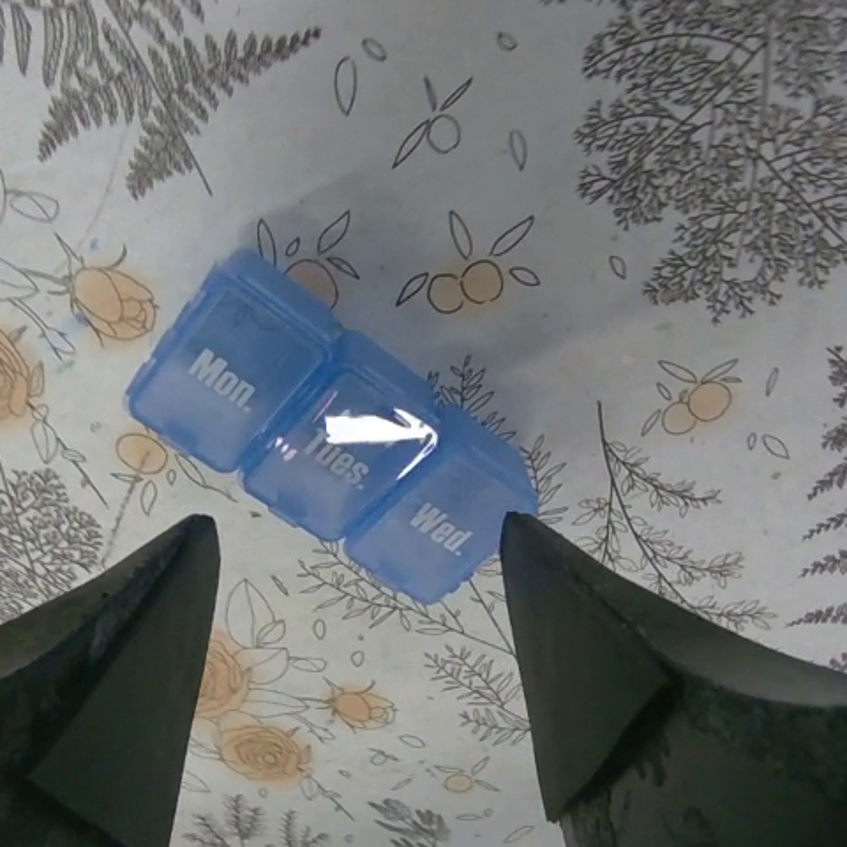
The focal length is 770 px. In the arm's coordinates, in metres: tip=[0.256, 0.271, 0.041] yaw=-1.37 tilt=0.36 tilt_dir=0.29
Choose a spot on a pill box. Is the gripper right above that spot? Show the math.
Pill box: at (269, 389)
Going straight down, the gripper lands at: (360, 483)
Error right in the picture ≈ -0.018 m
Error up in the picture ≈ 0.022 m
Picture right, in the arm's axes = (cos(yaw), sin(yaw)) = (cos(-1.37), sin(-1.37)) = (0.199, -0.980)
Picture up, in the arm's axes = (-sin(yaw), cos(yaw)) = (0.980, 0.199)
Move = error right × picture right + error up × picture up = -0.018 × (0.199, -0.980) + 0.022 × (0.980, 0.199) = (0.018, 0.022) m
Goal = tip + move = (0.256, 0.271) + (0.018, 0.022) = (0.274, 0.293) m
Distance to move = √(0.018² + 0.022²) = 0.028 m
Lined up (within 0.02 m)? 0.028 ≥ 0.02, so no
